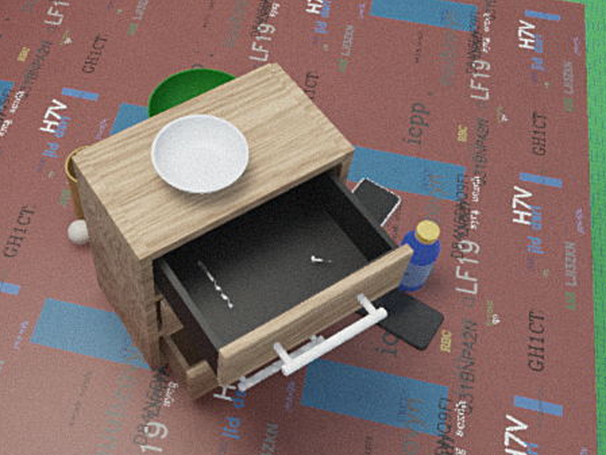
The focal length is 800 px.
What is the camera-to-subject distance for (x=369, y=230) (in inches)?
37.08

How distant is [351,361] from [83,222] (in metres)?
0.443

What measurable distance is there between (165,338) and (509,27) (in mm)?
913

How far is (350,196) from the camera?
3.113ft

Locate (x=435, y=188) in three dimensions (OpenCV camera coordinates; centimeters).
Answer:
(20.9, -6.3, 132.1)

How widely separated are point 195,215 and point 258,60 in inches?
24.87

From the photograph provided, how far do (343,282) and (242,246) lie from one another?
0.159 m

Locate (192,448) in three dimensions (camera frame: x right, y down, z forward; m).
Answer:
(-0.146, 0.293, 1.041)

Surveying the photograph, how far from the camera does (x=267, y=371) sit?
3.440ft

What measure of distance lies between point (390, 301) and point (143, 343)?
0.369m

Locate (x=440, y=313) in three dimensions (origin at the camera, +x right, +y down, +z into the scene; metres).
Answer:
(0.196, 0.125, 1.187)

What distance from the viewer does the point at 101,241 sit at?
0.972m

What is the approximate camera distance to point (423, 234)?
1.114 metres

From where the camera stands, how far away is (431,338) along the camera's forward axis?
1.165m

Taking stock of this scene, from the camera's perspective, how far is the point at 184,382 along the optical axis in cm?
105.3

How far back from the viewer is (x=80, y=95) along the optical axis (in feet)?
4.419

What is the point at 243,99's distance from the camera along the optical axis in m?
0.972
